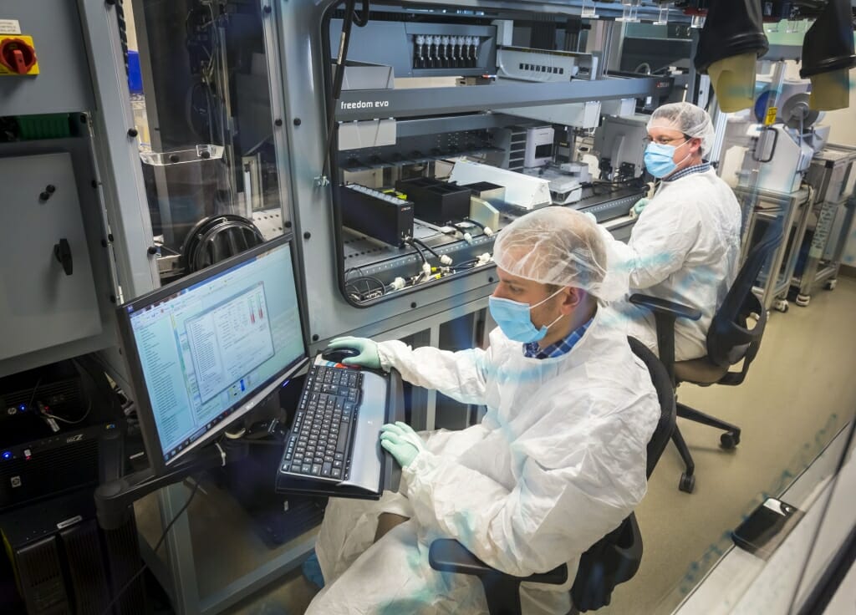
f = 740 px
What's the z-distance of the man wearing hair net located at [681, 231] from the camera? 247 cm.
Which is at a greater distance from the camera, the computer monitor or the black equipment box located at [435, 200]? The black equipment box.
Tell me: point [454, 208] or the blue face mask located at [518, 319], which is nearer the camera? The blue face mask located at [518, 319].
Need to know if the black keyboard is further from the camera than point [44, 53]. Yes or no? Yes.
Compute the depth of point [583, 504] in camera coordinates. 137 cm.
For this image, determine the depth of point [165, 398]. 139 cm.
